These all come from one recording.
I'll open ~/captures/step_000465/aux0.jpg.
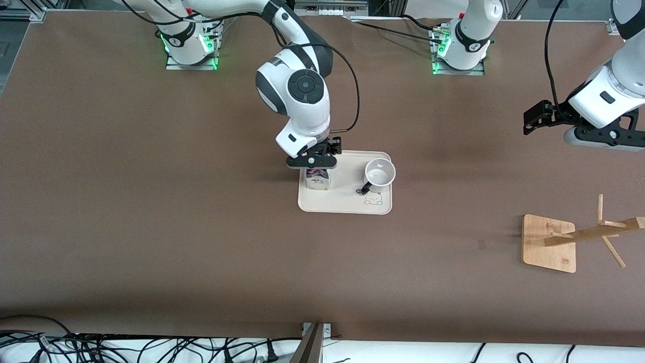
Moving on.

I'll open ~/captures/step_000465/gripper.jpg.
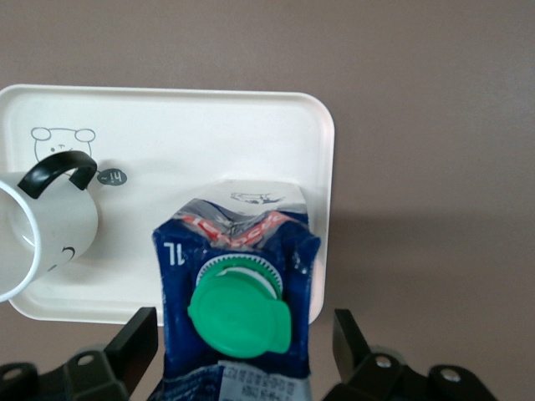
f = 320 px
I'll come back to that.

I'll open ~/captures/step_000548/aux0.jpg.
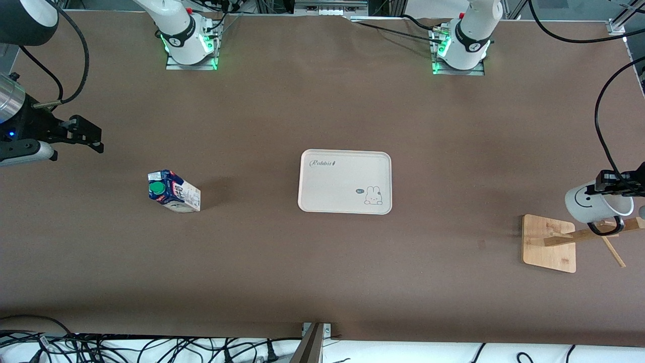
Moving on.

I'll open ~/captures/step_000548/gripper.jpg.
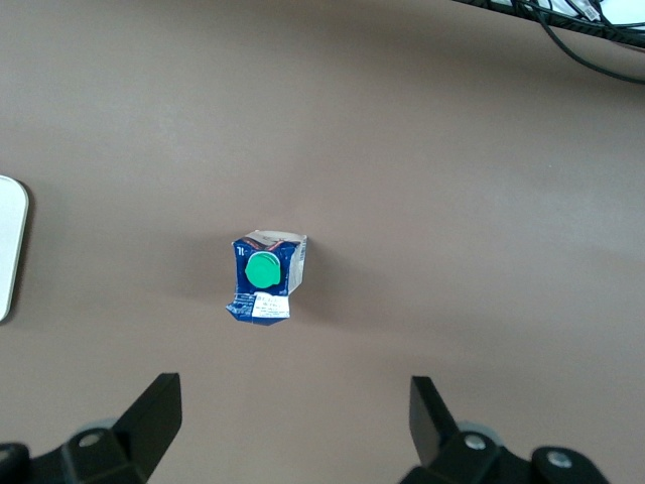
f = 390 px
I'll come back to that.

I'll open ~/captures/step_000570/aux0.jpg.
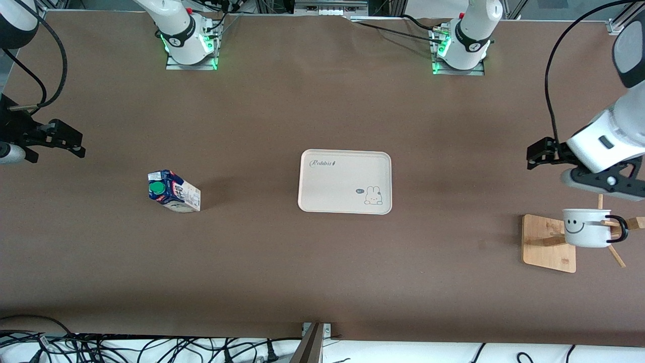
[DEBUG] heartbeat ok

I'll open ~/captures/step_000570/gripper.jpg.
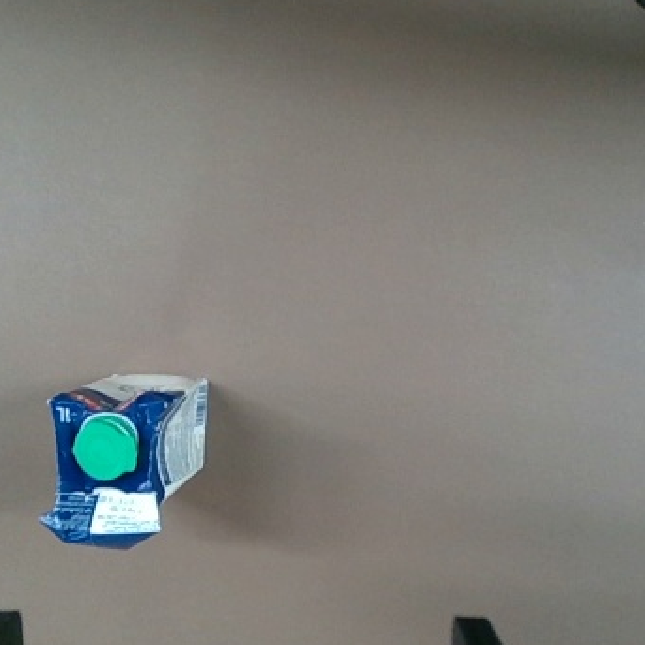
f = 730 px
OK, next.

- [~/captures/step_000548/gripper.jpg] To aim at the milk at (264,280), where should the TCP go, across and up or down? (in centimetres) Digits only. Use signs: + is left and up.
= (4.3, 0.3)
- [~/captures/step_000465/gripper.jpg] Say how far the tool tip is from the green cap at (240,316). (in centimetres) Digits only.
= 6.4
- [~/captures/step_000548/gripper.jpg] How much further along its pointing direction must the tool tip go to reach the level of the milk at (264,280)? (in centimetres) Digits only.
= 20.1
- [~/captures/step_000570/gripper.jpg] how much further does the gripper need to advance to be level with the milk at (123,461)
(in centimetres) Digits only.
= 20.2
